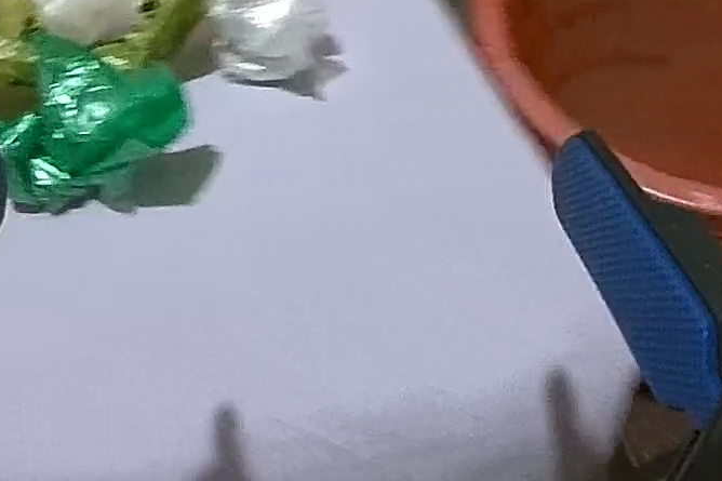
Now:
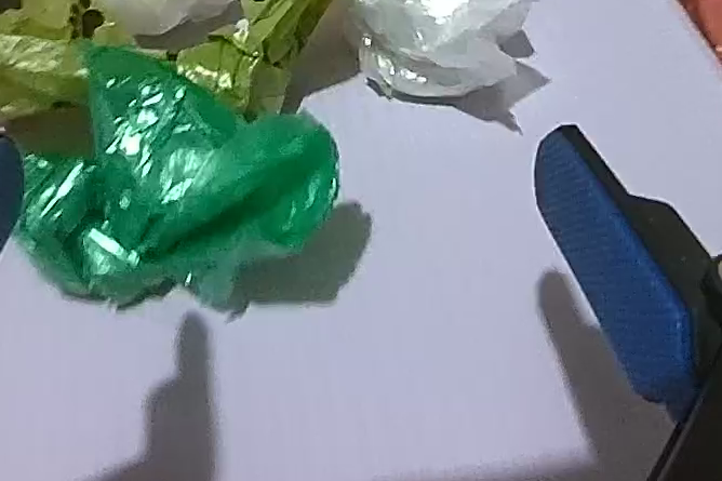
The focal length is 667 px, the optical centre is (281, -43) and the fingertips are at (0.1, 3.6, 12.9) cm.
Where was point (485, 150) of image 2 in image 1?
[301, 114]
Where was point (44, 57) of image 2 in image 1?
[6, 49]
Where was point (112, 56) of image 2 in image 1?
[51, 43]
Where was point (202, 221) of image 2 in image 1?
[105, 142]
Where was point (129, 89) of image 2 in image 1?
[62, 64]
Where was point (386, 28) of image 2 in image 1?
[230, 34]
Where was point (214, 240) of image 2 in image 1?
[112, 153]
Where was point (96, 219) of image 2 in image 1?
[40, 153]
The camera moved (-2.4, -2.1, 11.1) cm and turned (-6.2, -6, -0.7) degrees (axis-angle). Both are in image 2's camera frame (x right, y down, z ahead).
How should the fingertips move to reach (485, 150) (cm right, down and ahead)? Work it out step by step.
In image 1: (301, 114)
Lens distortion: too large to triangulate
Estimated depth ≈ 19.7 cm
Right of the camera ≈ 6.4 cm
Down from the camera ≈ 6.1 cm
Offset = (right, down, depth) - fingertips = (6.4, 6.1, 19.7) - (0.1, 3.6, 12.9) = (6.3, 2.5, 6.8) cm
Between the fingers? no
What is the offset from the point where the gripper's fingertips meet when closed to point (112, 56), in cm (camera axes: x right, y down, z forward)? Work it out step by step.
In image 1: (51, 43)
Lens distortion: small
With the camera's turn undone = (51, 43) rotated by (6.2, 6, 0.7) degrees = (128, -33)
Shift in y = -33 - 56 = -89 px
Pixels from centre = -33 - (-43) = 10 px
Depth = (focal length * move down - pixels from centre * move ahead) / shift = (667 * (-2.1) - 10 * 11.1) / (-89) = (-1400.7 - 111) / (-89) = -1511.7 / (-89) = 17.0 cm
Right of the camera = (x - centre x) * depth / focal length = (112 - 281) * 17.0 / 667 = -4.3 cm
Down from the camera = (y - centre y) * depth / focal length = (56 - (-43)) * 17.0 / 667 = 2.5 cm
Offset = (right, down, depth) - fingertips = (-4.3, 2.5, 17.0) - (0.1, 3.6, 12.9) = (-4.4, -1.1, 4.1) cm
Between the fingers? no
